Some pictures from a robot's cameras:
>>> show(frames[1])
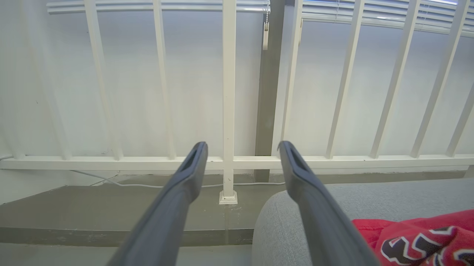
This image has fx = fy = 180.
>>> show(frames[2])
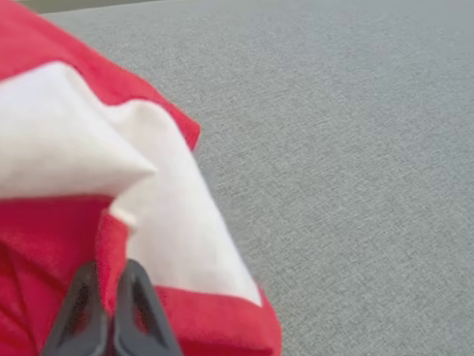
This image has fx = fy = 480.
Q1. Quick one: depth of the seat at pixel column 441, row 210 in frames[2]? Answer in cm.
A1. 29.9 cm.

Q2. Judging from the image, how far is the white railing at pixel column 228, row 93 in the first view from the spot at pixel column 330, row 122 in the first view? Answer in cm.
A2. 59.8 cm.

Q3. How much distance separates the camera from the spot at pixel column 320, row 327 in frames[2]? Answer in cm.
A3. 20.5 cm.

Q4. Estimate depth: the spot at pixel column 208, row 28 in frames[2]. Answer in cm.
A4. 31.7 cm.

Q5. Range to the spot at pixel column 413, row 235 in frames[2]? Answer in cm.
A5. 27.3 cm.

